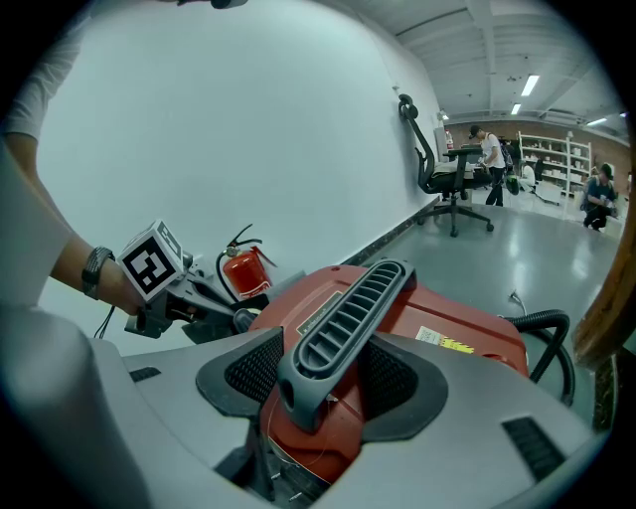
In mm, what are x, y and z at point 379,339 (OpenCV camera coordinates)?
(37, 53, 85)

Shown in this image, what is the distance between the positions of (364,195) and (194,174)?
85.4cm

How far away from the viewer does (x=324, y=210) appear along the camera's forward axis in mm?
730

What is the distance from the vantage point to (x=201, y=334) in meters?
0.199

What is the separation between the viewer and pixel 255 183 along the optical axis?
20.69 inches

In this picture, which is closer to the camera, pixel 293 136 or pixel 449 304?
pixel 449 304

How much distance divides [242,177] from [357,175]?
616 mm

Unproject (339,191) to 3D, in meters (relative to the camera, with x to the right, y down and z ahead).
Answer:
(0.100, -0.341, 0.754)

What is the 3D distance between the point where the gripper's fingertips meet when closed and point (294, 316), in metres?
0.032

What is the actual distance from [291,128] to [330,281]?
2.324 ft

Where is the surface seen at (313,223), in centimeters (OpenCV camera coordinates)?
(-3.3, -15.8, 71.4)

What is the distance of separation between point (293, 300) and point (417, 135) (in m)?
1.398

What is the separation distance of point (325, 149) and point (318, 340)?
0.806 meters

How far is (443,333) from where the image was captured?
0.103 m

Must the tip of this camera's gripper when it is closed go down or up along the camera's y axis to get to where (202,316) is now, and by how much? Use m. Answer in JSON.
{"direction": "down", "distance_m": 0.038}

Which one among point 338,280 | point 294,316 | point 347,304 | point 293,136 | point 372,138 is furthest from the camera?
point 372,138

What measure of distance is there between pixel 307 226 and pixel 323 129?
497 mm

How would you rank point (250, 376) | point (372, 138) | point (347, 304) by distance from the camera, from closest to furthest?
point (250, 376), point (347, 304), point (372, 138)

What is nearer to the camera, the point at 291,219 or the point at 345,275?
the point at 345,275

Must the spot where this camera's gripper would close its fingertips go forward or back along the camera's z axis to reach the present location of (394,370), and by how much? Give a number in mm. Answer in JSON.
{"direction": "back", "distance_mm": 41}

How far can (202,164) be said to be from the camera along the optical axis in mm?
397

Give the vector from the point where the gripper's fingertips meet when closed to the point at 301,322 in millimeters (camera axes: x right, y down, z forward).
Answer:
(-10, 8, 22)

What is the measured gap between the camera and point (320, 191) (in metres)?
0.692

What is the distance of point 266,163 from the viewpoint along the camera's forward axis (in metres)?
0.527

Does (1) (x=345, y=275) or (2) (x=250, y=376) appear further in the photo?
(1) (x=345, y=275)

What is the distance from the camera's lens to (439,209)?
1.143m

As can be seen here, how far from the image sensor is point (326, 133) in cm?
62.8
